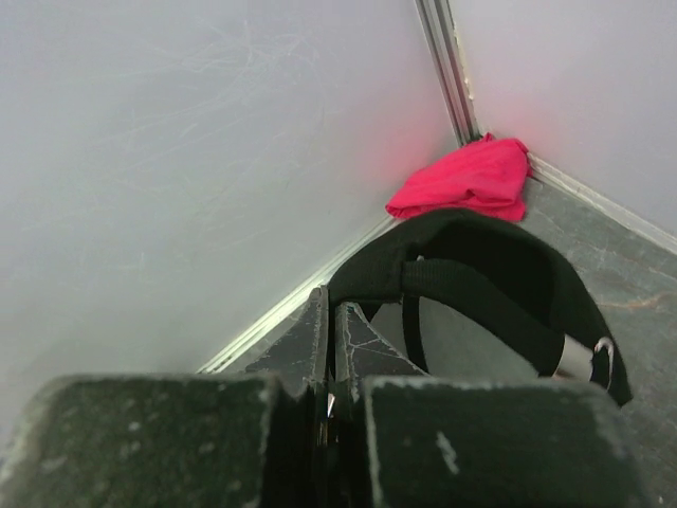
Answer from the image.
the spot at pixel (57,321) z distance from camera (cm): 59
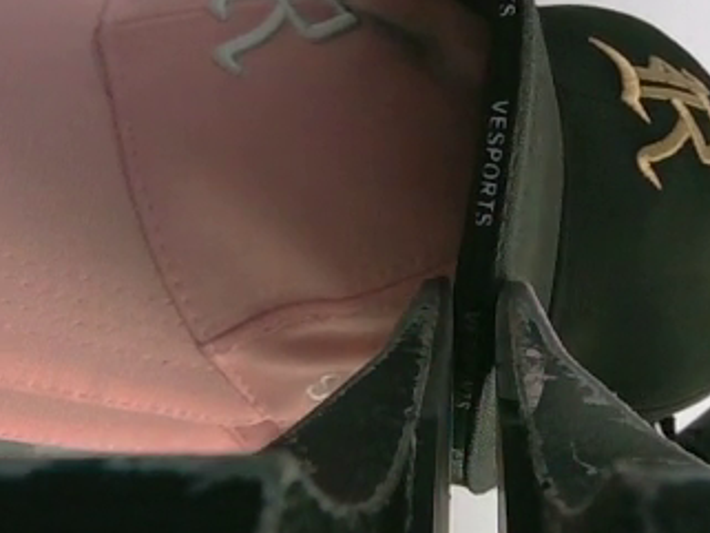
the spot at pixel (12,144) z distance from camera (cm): 19
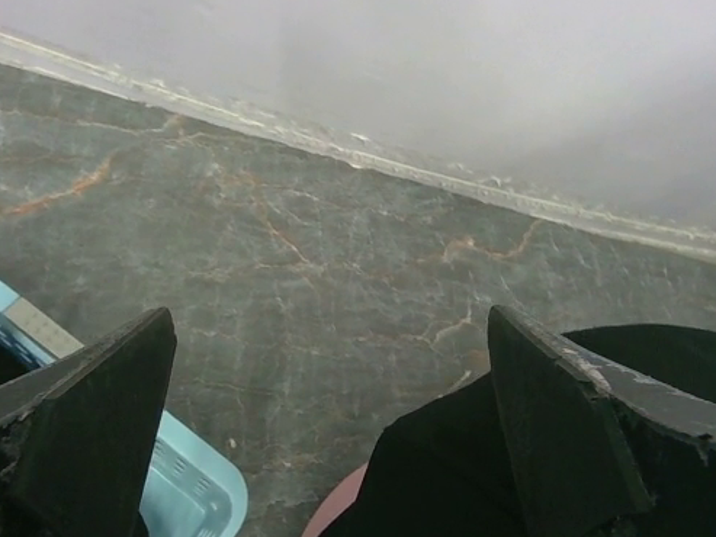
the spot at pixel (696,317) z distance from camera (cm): 49
